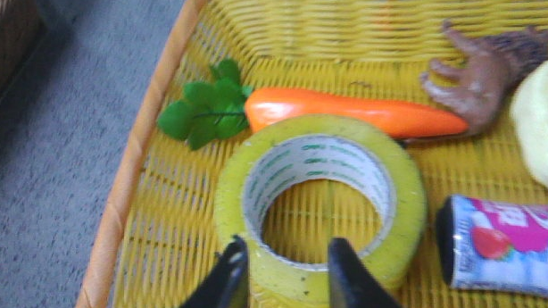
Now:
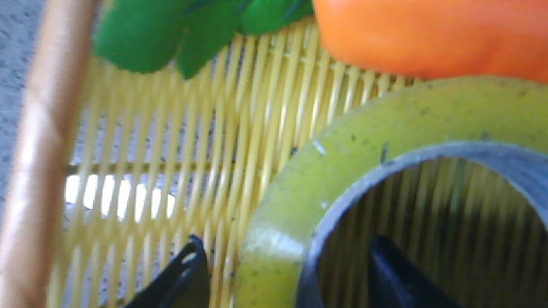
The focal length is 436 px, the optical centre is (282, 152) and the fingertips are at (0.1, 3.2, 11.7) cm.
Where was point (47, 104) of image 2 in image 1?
[138, 139]
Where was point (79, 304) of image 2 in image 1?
[139, 233]
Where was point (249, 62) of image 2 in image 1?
[222, 151]
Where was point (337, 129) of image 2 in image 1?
[254, 138]
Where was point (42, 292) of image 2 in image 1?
[125, 217]
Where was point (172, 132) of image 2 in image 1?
[185, 172]
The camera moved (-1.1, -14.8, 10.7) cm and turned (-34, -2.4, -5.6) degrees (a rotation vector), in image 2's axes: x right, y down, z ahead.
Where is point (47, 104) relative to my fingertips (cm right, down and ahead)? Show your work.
Match in image 1: (138, 139)
Lens distortion: small
Corrected for the turn = (138, 139) rotated by (34, 2.4, 5.6) degrees = (144, -177)
Shift in y = -177 − 104 = -281 px
Pixels from centre = -177 − 152 = -329 px
Depth = (focal length × move down − pixels from centre × move ahead) ÷ shift = (436 × (-14.8) − (-329) × 10.7) ÷ (-281) = (-6452.8 − (-3520.3)) ÷ (-281) = -2932.5 ÷ (-281) = 10.4 cm
Right of the camera = (x − centre x) × depth ÷ focal length = (47 − 282) × 10.4 ÷ 436 = -5.6 cm
Down from the camera = (y − centre y) × depth ÷ focal length = (104 − 152) × 10.4 ÷ 436 = -1.1 cm
From the fingertips = (right, down, depth) − fingertips = (-5.6, -1.1, 10.4) − (0.1, 3.2, 11.7) = (-5.7, -4.3, -1.3) cm
Between the fingers? no
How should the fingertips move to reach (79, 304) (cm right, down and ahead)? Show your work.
Match in image 1: (139, 233)
Lens distortion: small
Corrected for the turn = (139, 233) rotated by (34, 2.4, 5.6) degrees = (155, -52)
Shift in y = -52 − 304 = -356 px
Pixels from centre = -52 − 152 = -204 px
Depth = (focal length × move down − pixels from centre × move ahead) ÷ shift = (436 × (-14.8) − (-204) × 10.7) ÷ (-356) = (-6452.8 − (-2182.8)) ÷ (-356) = -4270 ÷ (-356) = 12.0 cm
Right of the camera = (x − centre x) × depth ÷ focal length = (79 − 282) × 12.0 ÷ 436 = -5.6 cm
Down from the camera = (y − centre y) × depth ÷ focal length = (304 − 152) × 12.0 ÷ 436 = 4.2 cm
From the fingertips = (right, down, depth) − fingertips = (-5.6, 4.2, 12.0) − (0.1, 3.2, 11.7) = (-5.7, 1.0, 0.3) cm
Between the fingers? no
